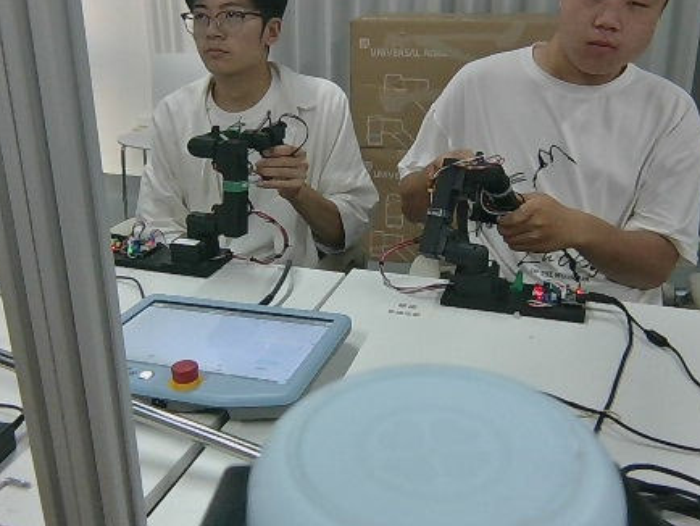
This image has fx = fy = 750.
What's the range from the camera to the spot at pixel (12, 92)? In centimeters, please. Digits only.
38.0

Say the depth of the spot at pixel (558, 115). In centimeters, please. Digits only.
134.9

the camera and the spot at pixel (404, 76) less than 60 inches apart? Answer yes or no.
No.

